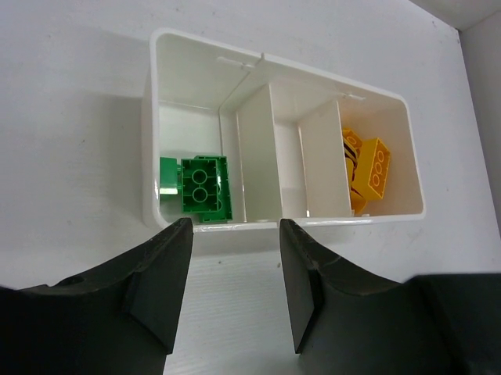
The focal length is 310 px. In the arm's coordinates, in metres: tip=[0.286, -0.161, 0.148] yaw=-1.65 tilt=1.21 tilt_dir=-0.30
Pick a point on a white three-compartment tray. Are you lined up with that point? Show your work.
White three-compartment tray: pixel (246, 112)
Spot straight below the gripper: (200, 236)
Error right in the image: about 0.067 m
Error up in the image: about 0.137 m
Image right, in the arm's axes = (cos(yaw), sin(yaw)) = (cos(-1.65), sin(-1.65)) = (-0.079, -0.997)
Image up, in the arm's axes = (-sin(yaw), cos(yaw)) = (0.997, -0.079)
Move = error right * image right + error up * image up = 0.067 * (-0.079, -0.997) + 0.137 * (0.997, -0.079) = (0.131, -0.078) m
Goal = tip + move = (0.286, -0.161) + (0.131, -0.078) = (0.417, -0.239) m
Length of the move = sqrt(0.131^2 + (-0.078)^2) = 0.152 m
Lined up (within 0.02 m)? 0.152 >= 0.02, so no
